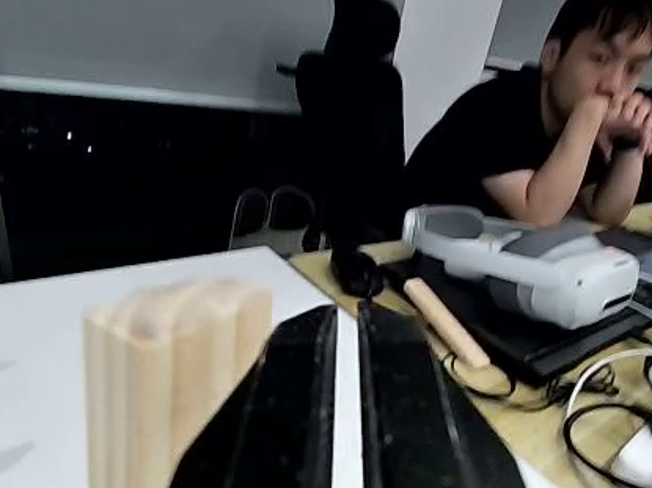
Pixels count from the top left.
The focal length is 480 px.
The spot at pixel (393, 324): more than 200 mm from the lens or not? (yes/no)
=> No.
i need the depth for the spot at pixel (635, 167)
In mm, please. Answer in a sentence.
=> The spot at pixel (635, 167) sits 976 mm from the camera.
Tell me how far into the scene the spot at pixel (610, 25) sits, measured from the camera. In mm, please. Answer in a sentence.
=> From where the picture was taken, the spot at pixel (610, 25) is about 873 mm away.
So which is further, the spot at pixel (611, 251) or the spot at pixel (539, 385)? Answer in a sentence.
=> Of the spot at pixel (611, 251) and the spot at pixel (539, 385), the one farther from the camera is the spot at pixel (611, 251).
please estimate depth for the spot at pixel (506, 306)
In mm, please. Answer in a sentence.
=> In camera coordinates, the spot at pixel (506, 306) has a depth of 554 mm.
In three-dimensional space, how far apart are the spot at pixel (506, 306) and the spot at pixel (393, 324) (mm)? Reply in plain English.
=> Straight-line distance, the spot at pixel (506, 306) to the spot at pixel (393, 324): 515 mm.
